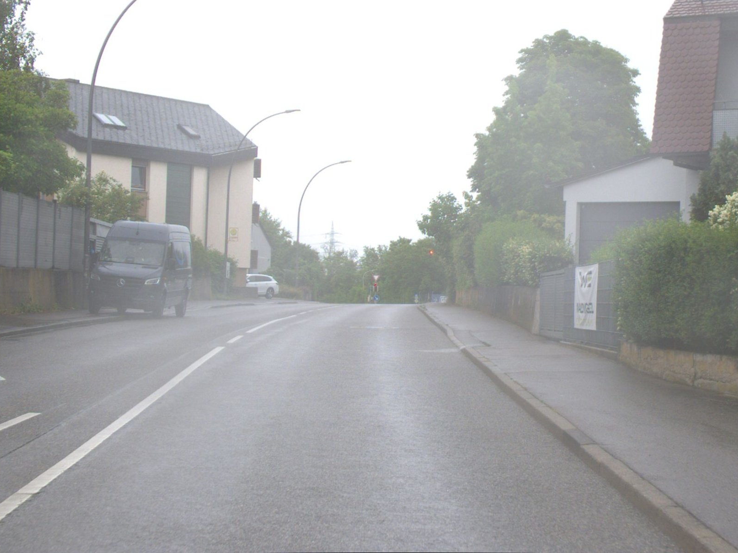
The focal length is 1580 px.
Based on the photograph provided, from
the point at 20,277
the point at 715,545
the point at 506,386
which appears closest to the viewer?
the point at 715,545

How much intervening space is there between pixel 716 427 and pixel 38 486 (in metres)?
6.32

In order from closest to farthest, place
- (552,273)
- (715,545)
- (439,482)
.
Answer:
(715,545), (439,482), (552,273)

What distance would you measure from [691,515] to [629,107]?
193 ft

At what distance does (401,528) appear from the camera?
357 inches

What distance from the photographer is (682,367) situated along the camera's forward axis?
18061 mm

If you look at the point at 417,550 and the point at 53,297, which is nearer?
the point at 417,550

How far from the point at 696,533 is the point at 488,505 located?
1897 mm

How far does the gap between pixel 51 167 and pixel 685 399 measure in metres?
25.8

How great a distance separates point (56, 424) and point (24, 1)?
4308 cm

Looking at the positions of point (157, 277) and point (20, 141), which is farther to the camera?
point (157, 277)

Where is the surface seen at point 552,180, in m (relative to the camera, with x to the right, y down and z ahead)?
(5.39, -2.80, 46.34)

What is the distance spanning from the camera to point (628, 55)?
67.7 meters

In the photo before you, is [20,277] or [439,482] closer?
[439,482]

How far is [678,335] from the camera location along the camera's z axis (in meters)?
17.8

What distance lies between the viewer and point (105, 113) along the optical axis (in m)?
45.7

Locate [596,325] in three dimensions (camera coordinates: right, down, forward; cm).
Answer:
(357, 76, 2483)

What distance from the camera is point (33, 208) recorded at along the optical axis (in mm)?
39122

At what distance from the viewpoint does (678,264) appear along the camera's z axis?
1775cm

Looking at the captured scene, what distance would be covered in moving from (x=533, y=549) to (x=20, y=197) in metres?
30.8

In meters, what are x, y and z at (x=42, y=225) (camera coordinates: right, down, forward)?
(-8.25, -1.29, 40.04)

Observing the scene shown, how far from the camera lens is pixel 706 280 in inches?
671

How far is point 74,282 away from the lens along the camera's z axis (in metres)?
43.3
